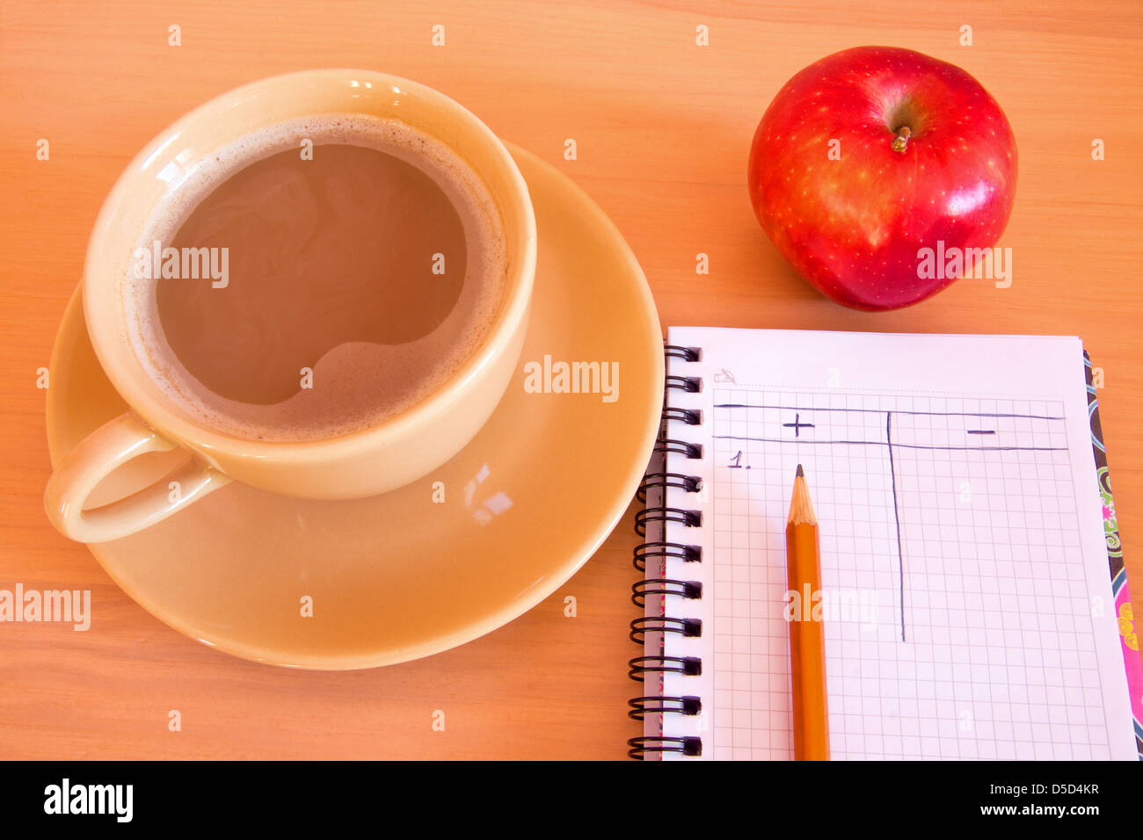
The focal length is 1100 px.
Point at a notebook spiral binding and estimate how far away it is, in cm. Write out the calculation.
Pixel: (666, 584)
Endpoints: (658, 752), (675, 348)
Size in the image = √((675 - 658)² + (752 - 348)²) = 404 px
Real size ≈ 10.4 cm
Depth = focal length × real size / size in the image = 1100 × 10.4 / 404 = 28.3 cm
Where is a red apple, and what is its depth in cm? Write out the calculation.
Pixel: (881, 173)
Endpoints: (765, 230), (1002, 113)
Size in the image = √((1002 - 765)² + (230 - 113)²) = 264 px
Real size ≈ 7.0 cm
Depth = focal length × real size / size in the image = 1100 × 7.0 / 264 = 29.2 cm
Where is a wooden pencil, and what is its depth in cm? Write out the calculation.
Pixel: (807, 629)
Endpoints: (798, 464), (811, 759)
Size in the image = √((811 - 798)² + (759 - 464)²) = 295 px
Real size ≈ 7.1 cm
Depth = focal length × real size / size in the image = 1100 × 7.1 / 295 = 26.5 cm
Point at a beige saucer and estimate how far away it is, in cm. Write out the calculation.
Pixel: (404, 531)
Endpoints: (148, 608), (659, 371)
Size in the image = √((659 - 148)² + (608 - 371)²) = 563 px
Real size ≈ 13.9 cm
Depth = focal length × real size / size in the image = 1100 × 13.9 / 563 = 27.2 cm
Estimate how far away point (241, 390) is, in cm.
25.7
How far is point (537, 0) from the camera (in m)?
0.355
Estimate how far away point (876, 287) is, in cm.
29.6
